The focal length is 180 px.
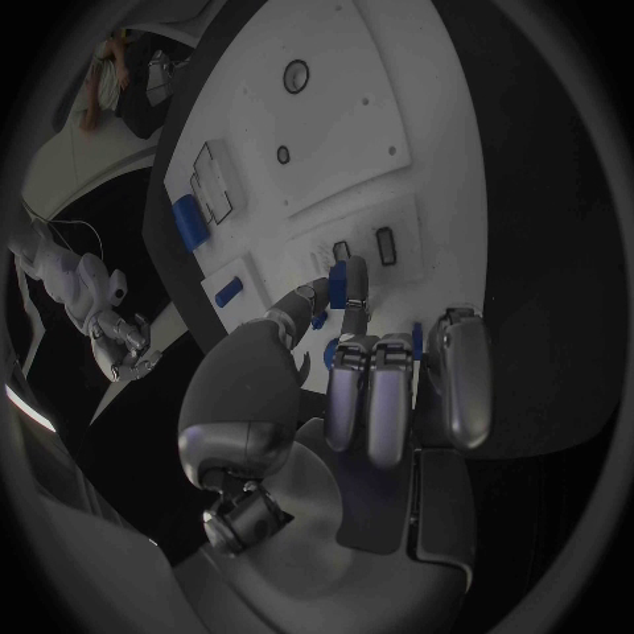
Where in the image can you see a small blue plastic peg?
[338, 283]

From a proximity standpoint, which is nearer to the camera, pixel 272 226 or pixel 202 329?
pixel 272 226

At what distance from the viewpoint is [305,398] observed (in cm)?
35.2

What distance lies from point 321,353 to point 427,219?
7.15 inches

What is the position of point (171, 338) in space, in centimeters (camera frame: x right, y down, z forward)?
(-120.3, 13.1, 114.9)

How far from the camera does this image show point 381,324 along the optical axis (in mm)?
173

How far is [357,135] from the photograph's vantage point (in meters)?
0.092

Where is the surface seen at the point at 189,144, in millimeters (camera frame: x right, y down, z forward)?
(-172, -183, 155)

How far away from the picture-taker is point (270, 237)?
18.0 centimetres

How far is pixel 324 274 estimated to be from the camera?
0.536ft

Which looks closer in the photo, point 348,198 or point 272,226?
point 348,198

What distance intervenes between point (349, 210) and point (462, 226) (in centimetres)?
8.6

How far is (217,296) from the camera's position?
0.198 meters

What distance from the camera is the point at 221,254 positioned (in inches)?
9.23

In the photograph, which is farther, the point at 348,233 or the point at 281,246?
the point at 281,246

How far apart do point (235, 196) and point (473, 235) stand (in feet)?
0.696

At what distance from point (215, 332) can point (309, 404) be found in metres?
0.275

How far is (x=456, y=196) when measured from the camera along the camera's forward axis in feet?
0.293
